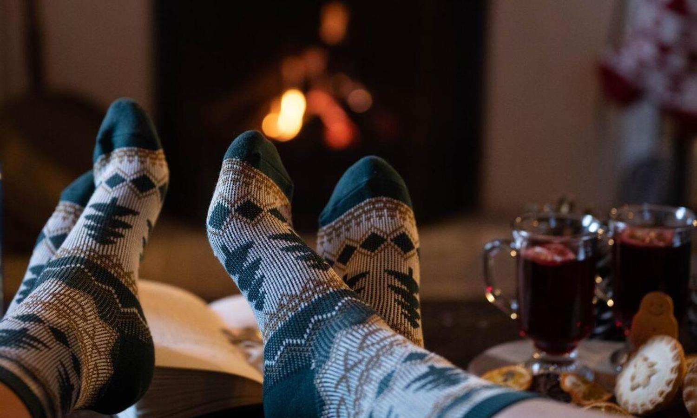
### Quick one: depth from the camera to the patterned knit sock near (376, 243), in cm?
115.4 cm

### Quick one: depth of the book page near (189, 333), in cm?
115.0 cm

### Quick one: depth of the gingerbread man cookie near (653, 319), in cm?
106.2 cm

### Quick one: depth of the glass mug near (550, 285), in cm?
107.1 cm

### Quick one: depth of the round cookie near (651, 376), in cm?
100.0 cm

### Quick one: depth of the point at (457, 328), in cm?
121.2 cm

